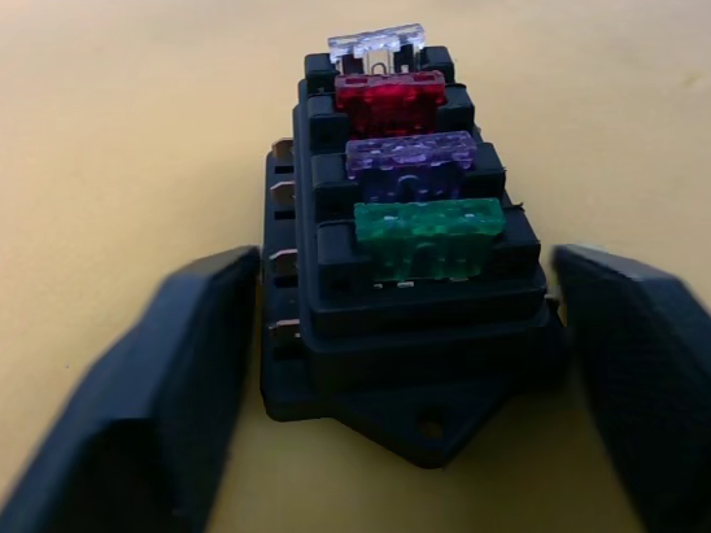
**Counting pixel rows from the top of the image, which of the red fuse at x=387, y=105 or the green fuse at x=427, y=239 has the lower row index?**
the red fuse

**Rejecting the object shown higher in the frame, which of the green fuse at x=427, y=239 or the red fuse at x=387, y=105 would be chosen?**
the green fuse

